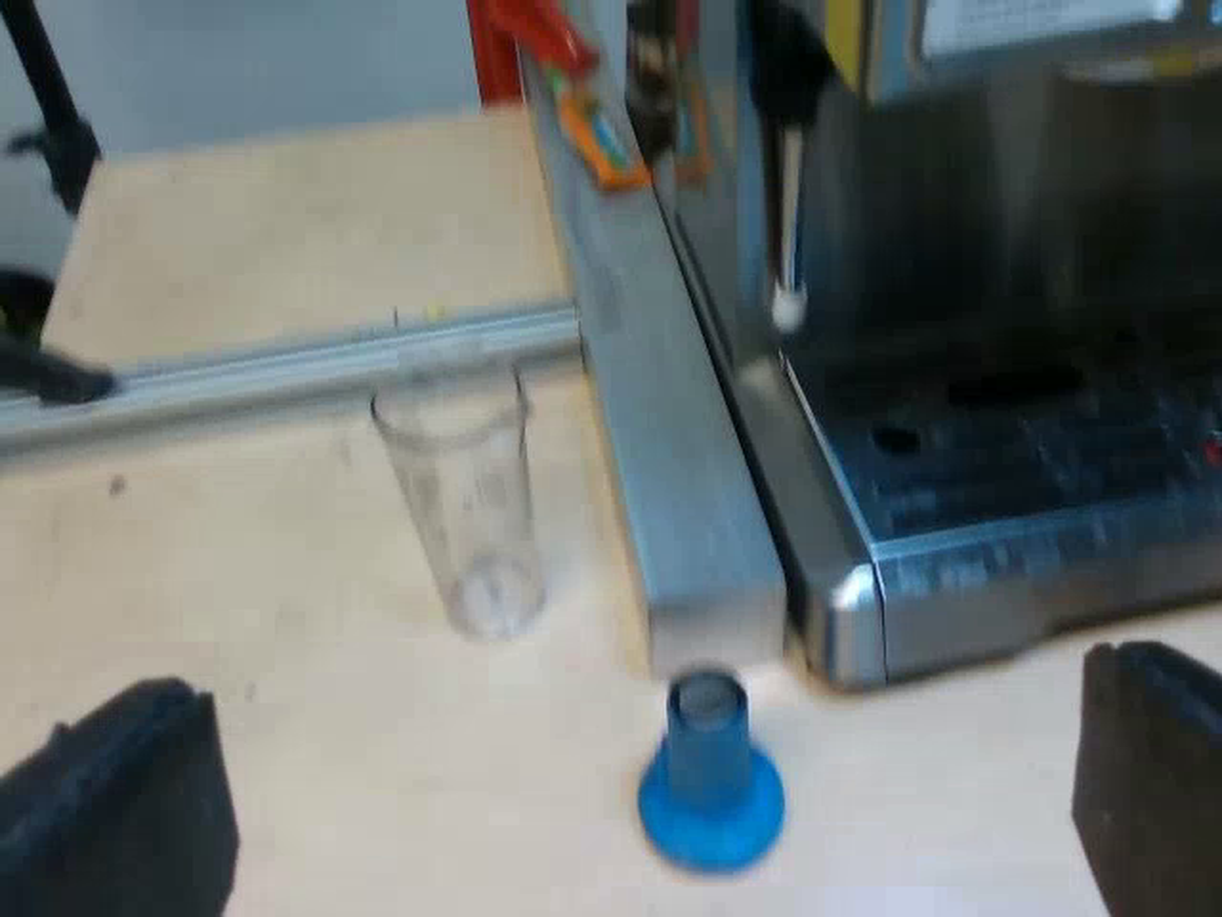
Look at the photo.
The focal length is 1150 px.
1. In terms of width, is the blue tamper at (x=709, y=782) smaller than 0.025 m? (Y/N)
N
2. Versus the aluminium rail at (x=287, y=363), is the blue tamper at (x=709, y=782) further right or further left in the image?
right
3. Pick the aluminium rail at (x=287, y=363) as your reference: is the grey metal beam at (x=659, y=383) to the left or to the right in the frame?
right
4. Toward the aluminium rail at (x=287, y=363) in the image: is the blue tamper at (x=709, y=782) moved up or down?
up
